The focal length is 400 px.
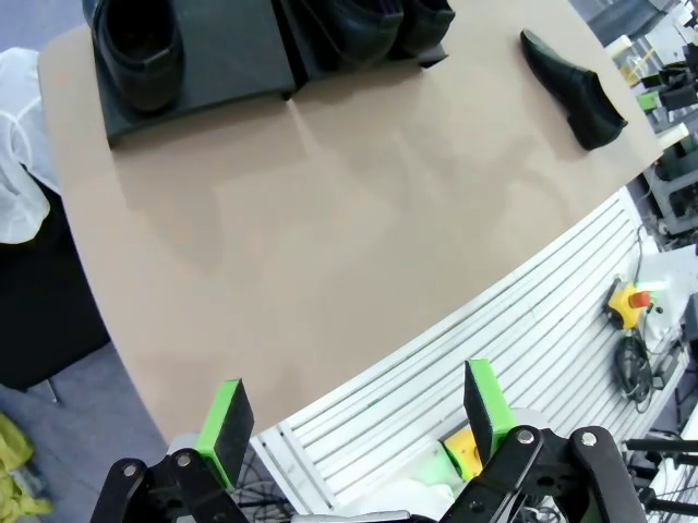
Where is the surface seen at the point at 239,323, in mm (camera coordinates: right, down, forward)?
(-118, 58, 401)

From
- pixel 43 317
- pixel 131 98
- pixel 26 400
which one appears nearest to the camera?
pixel 131 98

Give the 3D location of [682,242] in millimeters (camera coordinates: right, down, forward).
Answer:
(2281, -177, 2043)

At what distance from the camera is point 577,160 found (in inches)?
24.53

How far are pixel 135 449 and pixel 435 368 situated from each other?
1059 millimetres

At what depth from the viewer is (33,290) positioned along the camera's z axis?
0.718 meters

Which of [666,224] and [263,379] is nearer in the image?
[263,379]

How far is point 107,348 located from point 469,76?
1.263 metres

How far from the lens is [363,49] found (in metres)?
0.372

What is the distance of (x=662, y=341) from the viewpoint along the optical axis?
797 millimetres

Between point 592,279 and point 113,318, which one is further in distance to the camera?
point 592,279

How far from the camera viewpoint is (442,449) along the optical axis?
579 mm

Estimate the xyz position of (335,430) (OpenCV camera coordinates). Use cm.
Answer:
(-2.4, 23.7, 54.3)

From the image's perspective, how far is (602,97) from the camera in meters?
0.568

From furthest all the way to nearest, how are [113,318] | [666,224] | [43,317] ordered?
1. [666,224]
2. [43,317]
3. [113,318]

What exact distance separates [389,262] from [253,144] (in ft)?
0.704

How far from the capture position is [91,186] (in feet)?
1.225

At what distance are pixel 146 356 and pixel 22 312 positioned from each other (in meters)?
0.655

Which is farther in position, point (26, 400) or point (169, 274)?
point (26, 400)

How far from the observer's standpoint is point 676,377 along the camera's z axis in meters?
0.790

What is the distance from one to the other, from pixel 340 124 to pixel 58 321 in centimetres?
77.3

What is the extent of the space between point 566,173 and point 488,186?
194 mm

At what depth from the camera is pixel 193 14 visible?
35.4 centimetres
